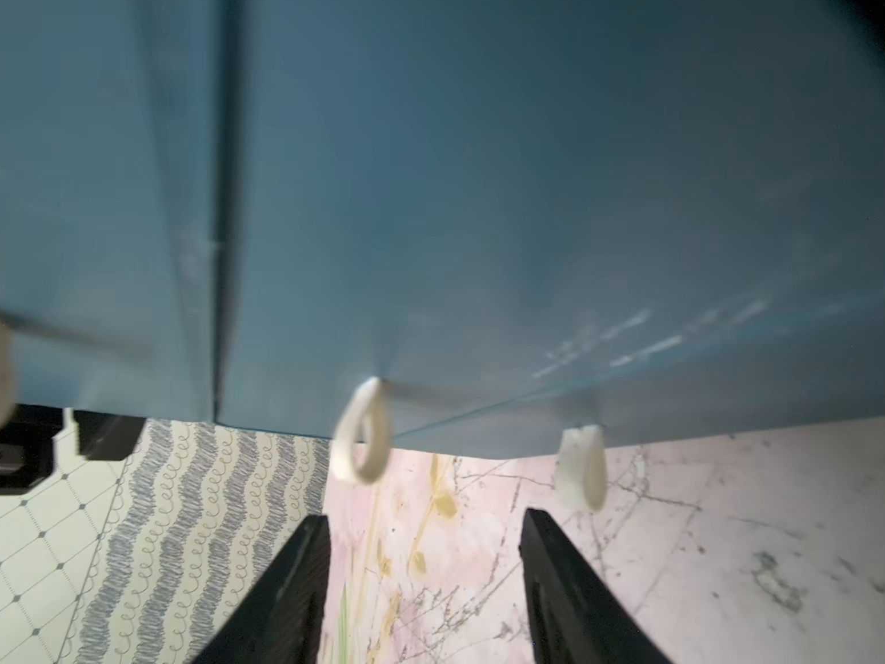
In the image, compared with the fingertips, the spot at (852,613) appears lower.
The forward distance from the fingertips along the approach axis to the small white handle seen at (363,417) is 0.4 in.
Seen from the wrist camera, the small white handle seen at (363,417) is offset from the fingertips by 0.6 in left.
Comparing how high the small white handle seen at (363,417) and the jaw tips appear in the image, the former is higher.
